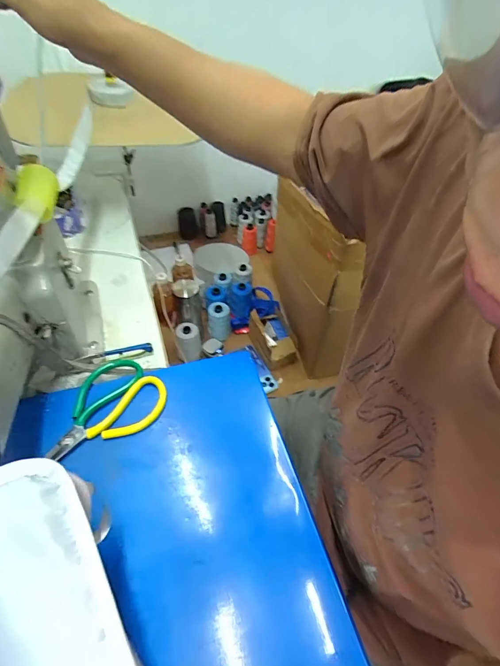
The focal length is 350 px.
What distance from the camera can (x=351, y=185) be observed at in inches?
13.56

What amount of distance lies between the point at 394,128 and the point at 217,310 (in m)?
0.77

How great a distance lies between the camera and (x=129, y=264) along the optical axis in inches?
26.35

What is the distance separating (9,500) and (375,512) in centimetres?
30.0

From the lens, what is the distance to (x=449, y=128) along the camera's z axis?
25.0 cm

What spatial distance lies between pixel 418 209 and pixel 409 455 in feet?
0.69

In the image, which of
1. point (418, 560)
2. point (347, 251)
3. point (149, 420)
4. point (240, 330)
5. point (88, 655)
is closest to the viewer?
point (88, 655)

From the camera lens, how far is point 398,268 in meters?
0.32

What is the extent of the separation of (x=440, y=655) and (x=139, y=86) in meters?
0.71

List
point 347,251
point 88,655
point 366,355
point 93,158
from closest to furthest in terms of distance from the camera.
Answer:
point 88,655 → point 366,355 → point 347,251 → point 93,158

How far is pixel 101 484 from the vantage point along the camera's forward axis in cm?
39.4

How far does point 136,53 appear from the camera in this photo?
323 millimetres

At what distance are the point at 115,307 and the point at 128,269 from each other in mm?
95

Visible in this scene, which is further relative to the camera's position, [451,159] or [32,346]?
[32,346]

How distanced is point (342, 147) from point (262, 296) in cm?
80.4

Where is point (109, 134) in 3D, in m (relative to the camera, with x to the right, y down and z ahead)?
(-0.247, -0.350, 0.616)

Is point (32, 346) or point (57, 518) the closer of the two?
point (57, 518)

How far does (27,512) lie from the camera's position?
9.26 inches

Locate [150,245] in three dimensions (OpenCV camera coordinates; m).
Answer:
(-0.404, -0.357, 1.420)

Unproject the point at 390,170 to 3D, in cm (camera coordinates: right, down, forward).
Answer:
(12.0, -13.8, 29.8)

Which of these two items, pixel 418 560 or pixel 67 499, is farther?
pixel 418 560

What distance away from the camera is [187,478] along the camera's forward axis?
0.40m

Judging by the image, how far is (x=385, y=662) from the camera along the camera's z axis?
0.42 meters
